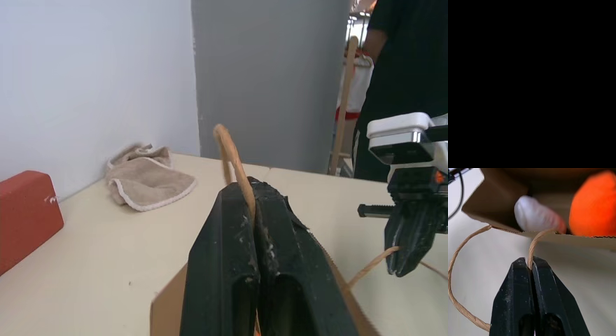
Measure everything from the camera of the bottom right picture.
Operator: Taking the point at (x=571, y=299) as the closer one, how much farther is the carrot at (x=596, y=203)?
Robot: 5.5 in more distance.
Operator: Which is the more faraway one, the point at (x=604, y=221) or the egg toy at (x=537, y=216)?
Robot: The egg toy at (x=537, y=216) is farther.
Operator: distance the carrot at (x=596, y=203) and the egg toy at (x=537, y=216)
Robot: I'd say 3.0 in.
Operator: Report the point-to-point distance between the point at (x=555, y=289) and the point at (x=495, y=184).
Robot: The distance is about 8.9 in.
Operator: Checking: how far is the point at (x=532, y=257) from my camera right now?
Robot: It's about 3.6 in away.
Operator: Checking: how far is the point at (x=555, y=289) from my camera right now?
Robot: The point at (x=555, y=289) sits about 2.7 in away.
